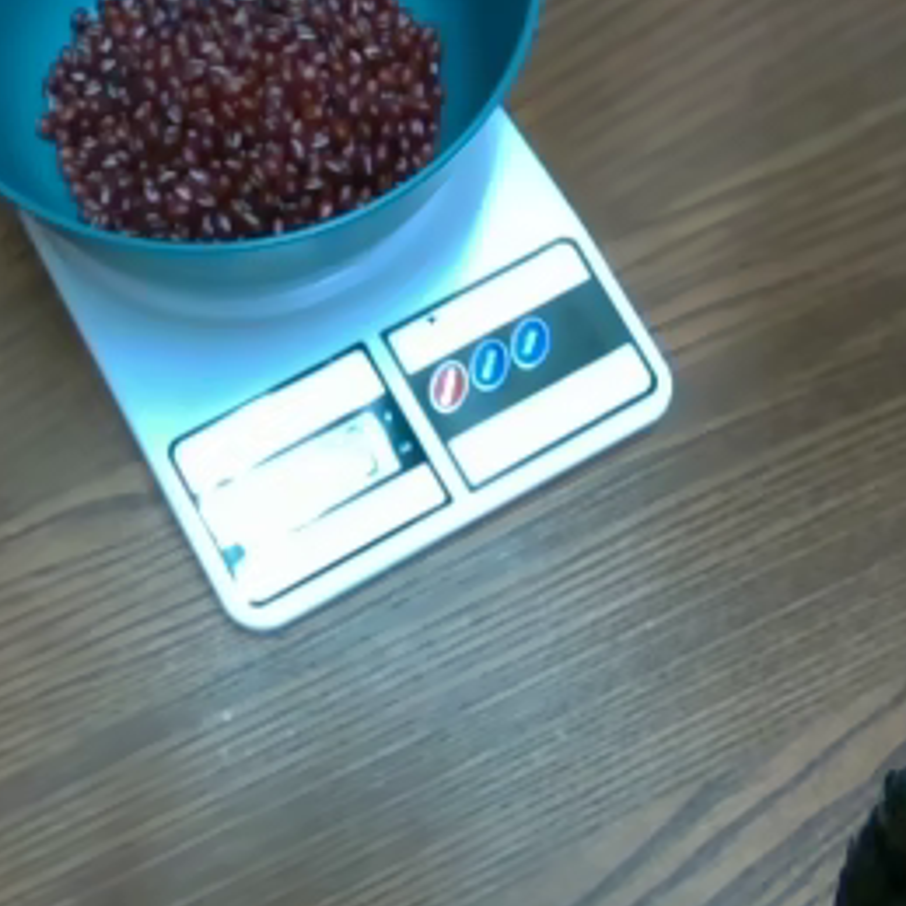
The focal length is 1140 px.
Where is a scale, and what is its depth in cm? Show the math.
Position in the image: (365, 397)
Edges: (135, 431), (567, 208)
Size in pixels = sqrt((567 - 135)^2 + (431 - 208)^2) = 486 px
True size ≈ 15.1 cm
Depth = focal length * true size / size in pixels = 1140 * 15.1 / 486 = 35.4 cm
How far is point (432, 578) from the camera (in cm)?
34.9
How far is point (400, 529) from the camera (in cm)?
33.8
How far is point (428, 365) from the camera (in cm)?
34.6
